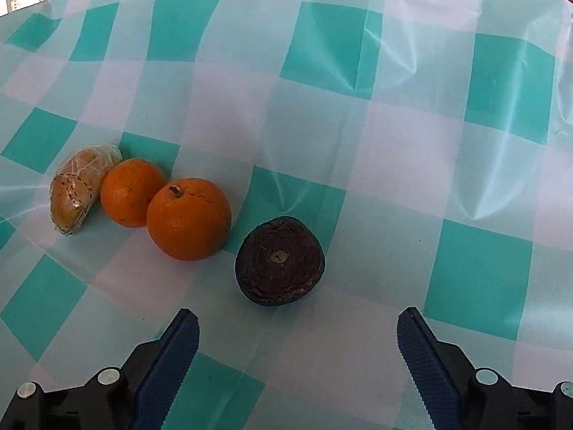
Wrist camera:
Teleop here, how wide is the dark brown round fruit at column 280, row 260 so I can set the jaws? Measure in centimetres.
Approximately 4.2 cm

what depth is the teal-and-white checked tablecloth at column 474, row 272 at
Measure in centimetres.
Approximately 14.9 cm

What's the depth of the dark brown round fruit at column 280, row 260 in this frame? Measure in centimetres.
Approximately 14.1 cm

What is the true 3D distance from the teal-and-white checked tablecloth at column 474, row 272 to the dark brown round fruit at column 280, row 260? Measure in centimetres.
Approximately 10.3 cm

